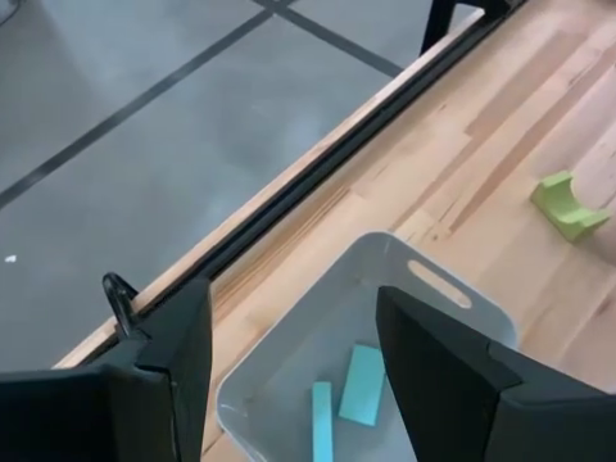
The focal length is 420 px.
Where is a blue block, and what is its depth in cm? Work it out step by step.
Position in the image: (366, 372)
Edge pixels: (356, 421), (372, 348)
Size in pixels = sqrt((372 - 356)^2 + (421 - 348)^2) = 75 px
Actual size: about 5.9 cm
Depth = focal length * actual size / size in pixels = 420 * 5.9 / 75 = 33.0 cm
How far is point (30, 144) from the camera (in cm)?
181.3
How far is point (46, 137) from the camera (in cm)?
181.8
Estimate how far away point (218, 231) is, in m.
0.446
